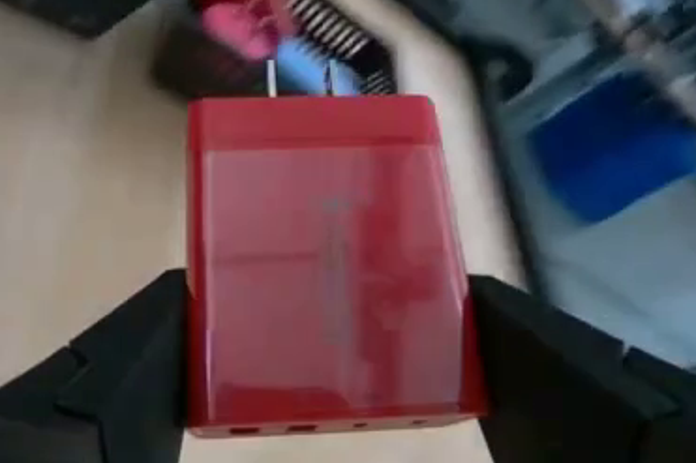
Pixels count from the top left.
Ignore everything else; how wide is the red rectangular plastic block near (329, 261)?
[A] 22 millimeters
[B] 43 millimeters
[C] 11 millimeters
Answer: [B]
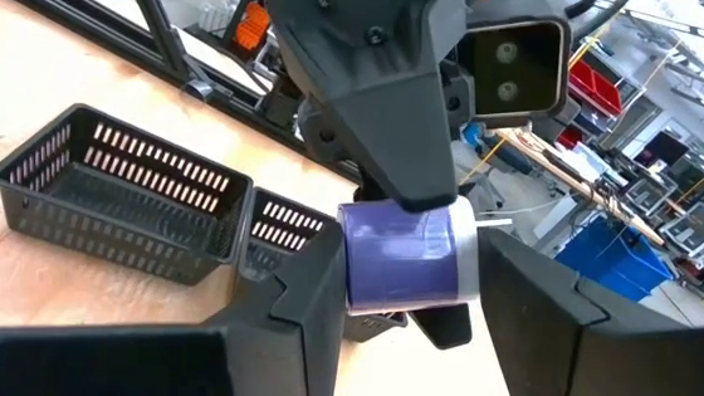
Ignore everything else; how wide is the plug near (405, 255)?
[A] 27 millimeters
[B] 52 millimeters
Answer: [A]
